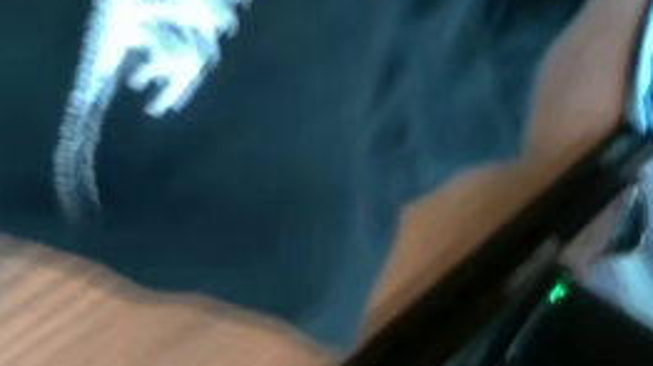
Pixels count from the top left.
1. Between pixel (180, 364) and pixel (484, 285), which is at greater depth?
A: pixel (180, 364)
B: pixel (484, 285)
B
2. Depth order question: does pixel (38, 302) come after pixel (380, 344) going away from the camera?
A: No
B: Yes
A
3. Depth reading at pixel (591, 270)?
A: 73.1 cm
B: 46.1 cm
B
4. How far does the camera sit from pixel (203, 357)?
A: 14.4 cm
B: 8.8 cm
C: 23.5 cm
C
